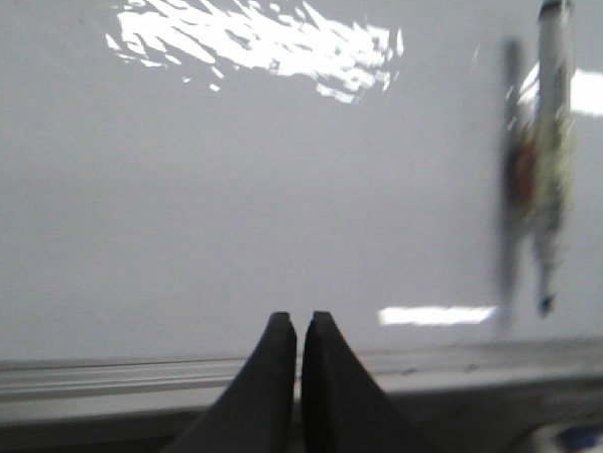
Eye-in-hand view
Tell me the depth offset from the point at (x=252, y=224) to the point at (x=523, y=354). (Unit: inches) approx. 1.8 inches
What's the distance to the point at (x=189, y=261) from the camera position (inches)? approx. 7.1 inches
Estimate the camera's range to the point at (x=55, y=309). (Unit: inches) approx. 6.4 inches
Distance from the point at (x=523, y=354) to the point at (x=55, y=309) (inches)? approx. 7.8 inches
